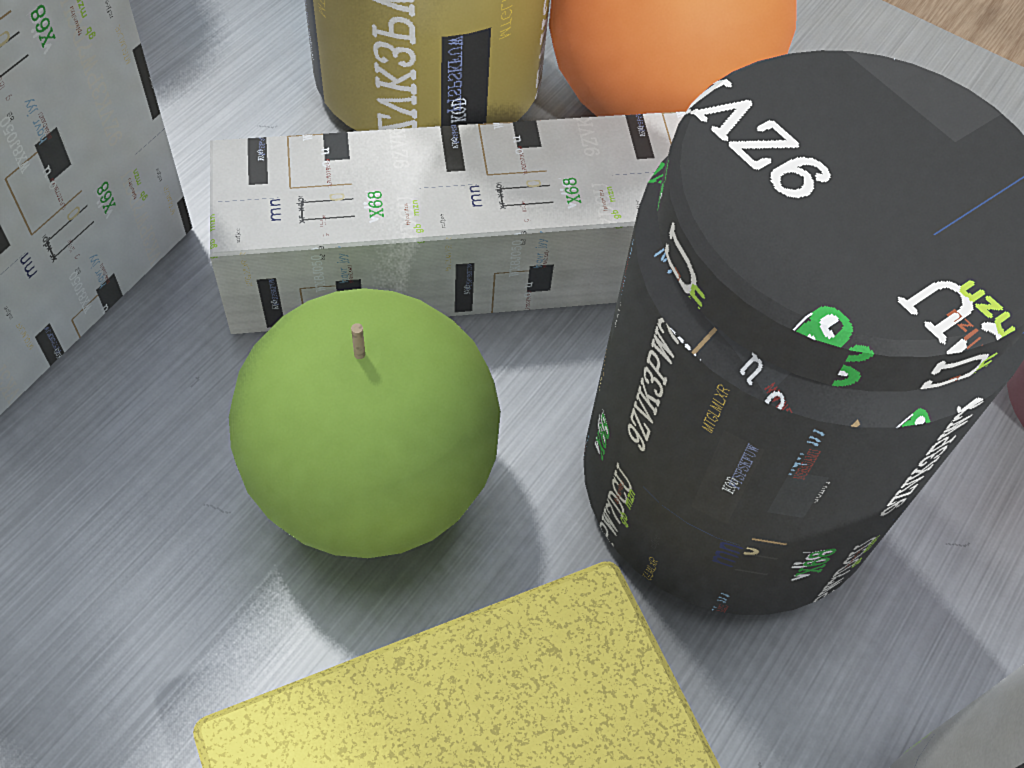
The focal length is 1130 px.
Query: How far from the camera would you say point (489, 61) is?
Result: 0.333 m
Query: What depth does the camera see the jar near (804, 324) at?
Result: 0.189 m
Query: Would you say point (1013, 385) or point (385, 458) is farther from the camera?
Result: Point (1013, 385)
